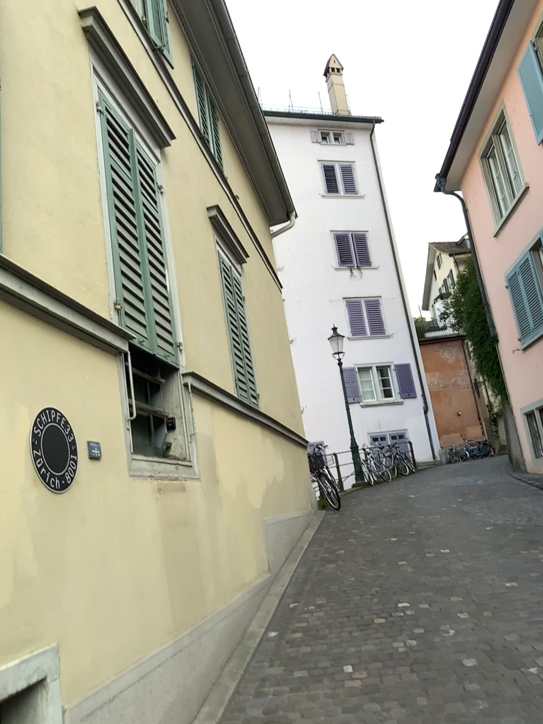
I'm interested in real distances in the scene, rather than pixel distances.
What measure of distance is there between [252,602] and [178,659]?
5.76 feet

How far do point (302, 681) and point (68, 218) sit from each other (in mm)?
2925

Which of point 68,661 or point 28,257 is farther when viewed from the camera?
point 28,257

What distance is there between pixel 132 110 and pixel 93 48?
0.62 metres

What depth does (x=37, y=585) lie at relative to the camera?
2.16 meters

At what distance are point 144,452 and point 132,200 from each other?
5.42 ft

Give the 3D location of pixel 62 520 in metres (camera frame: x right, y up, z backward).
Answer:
(-0.83, -0.63, -2.40)

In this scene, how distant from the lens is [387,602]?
189 inches

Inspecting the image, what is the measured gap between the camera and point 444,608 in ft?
14.8

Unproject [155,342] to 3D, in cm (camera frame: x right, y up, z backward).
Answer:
(-78, 12, -405)

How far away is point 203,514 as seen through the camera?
4.16 metres

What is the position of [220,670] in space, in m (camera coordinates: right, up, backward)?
(-0.32, -1.90, -3.71)

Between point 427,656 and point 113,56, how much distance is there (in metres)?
4.35

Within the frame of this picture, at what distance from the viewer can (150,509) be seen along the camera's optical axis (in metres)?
3.27

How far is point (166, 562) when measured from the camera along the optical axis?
333 cm

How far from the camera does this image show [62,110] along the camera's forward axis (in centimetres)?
315

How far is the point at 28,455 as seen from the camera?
227 cm

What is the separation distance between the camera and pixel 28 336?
243 cm

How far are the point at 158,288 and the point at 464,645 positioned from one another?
3.09m
